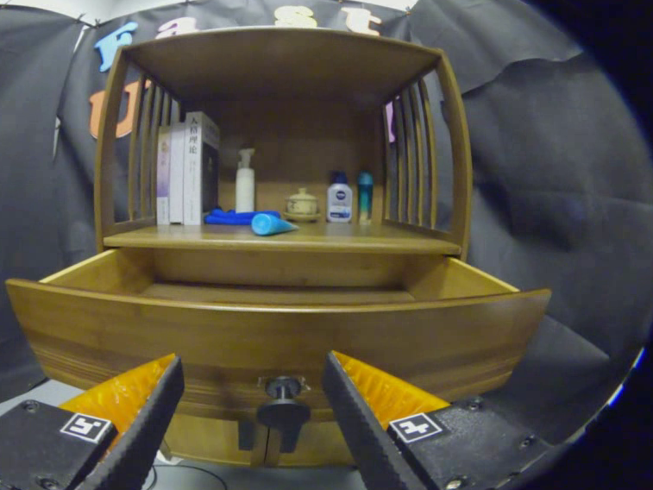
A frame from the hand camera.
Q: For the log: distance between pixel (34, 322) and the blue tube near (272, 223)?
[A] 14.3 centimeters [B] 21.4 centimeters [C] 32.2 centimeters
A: [C] 32.2 centimeters
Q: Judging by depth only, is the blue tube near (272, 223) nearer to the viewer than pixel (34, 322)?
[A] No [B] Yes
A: [A] No
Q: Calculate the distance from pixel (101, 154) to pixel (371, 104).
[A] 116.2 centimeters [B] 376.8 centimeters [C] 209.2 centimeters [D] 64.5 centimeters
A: [D] 64.5 centimeters
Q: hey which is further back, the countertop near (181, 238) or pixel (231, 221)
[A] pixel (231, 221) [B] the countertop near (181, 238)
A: [A] pixel (231, 221)
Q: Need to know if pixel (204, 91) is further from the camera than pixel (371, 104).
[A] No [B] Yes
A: [A] No
